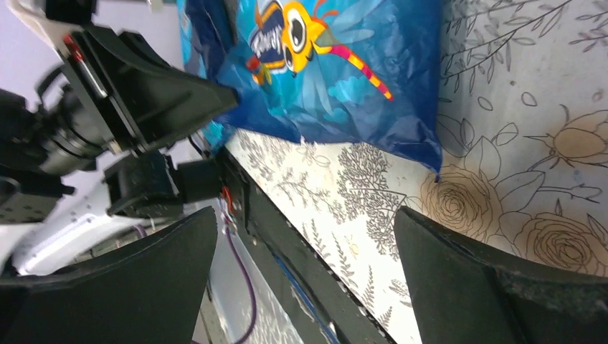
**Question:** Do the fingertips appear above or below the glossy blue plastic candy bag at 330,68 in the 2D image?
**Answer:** below

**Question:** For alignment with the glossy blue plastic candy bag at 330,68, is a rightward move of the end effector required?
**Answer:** yep

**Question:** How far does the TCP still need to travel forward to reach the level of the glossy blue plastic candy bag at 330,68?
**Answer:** 0.044 m

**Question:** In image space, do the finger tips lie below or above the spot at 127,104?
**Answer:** below

